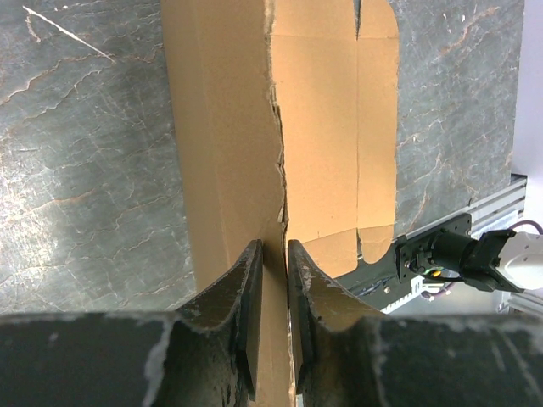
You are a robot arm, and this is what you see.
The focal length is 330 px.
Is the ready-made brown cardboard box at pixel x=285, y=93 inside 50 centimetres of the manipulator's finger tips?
yes
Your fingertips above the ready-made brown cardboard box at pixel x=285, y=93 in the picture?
no
